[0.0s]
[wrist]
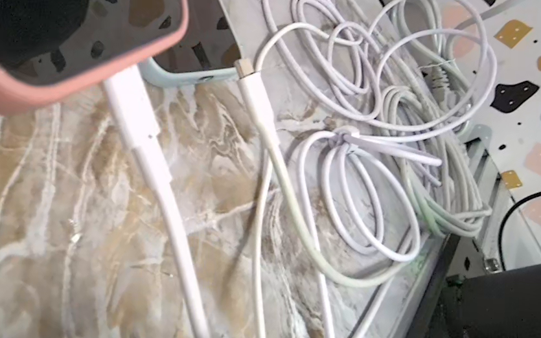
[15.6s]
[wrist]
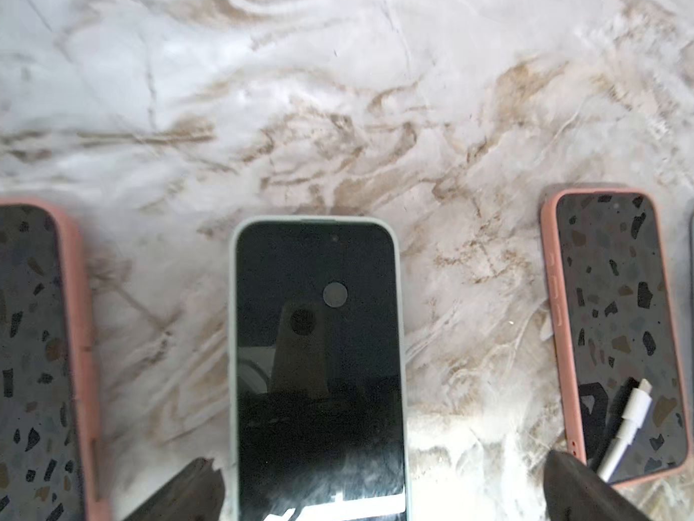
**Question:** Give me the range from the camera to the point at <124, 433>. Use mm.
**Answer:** 139 mm

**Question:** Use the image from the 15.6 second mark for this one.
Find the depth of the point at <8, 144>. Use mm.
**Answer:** 151 mm

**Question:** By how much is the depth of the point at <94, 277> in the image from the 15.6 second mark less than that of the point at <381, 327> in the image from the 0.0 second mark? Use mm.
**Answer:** 119 mm

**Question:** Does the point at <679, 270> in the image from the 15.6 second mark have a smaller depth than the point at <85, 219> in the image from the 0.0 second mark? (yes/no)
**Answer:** No

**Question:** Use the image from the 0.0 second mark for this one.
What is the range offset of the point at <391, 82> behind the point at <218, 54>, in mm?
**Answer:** 206 mm

